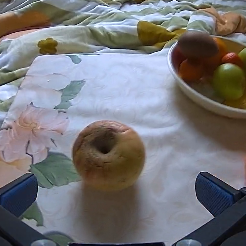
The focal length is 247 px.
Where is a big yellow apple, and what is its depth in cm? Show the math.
Location: (109, 155)
Endpoints: (71, 155), (145, 155)
Apparent size = 145 - 71 = 74 px
Real size ≈ 6.8 cm
Depth = focal length × real size / apparent size = 247 × 6.8 / 74 = 22.7 cm
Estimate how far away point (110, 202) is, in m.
0.239
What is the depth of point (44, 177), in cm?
26.0
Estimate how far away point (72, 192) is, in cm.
24.7
